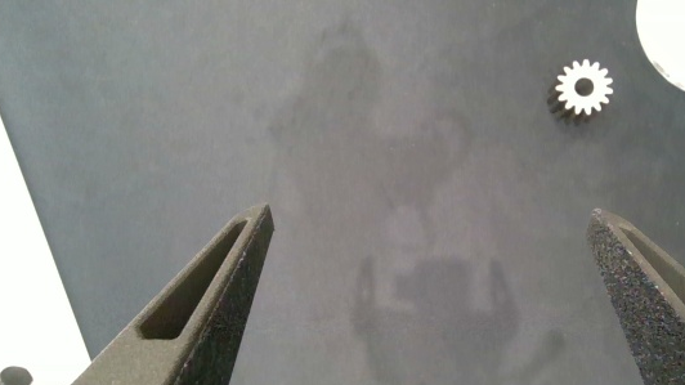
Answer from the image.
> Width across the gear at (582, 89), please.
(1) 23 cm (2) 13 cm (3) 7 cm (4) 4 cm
4
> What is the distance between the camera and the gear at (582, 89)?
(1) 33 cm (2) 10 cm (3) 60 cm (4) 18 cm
1
